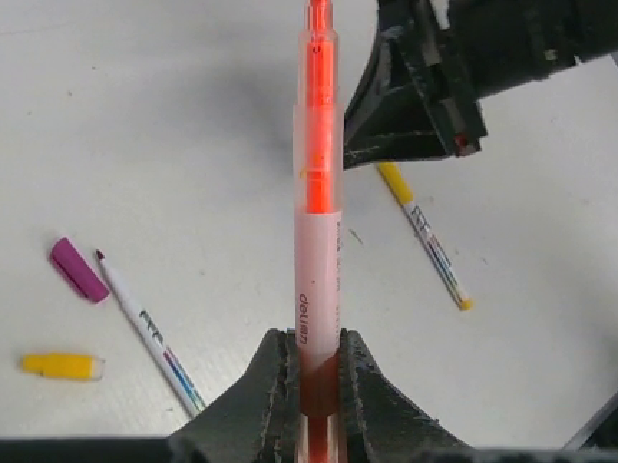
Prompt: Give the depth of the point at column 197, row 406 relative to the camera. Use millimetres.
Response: 330

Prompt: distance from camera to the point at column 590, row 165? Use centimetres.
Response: 60.3

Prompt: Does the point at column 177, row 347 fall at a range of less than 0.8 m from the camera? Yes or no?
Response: yes

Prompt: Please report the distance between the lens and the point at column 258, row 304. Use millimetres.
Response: 378

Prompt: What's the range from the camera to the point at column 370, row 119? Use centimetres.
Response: 34.3

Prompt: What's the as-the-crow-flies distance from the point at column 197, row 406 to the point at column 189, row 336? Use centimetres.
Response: 4.4

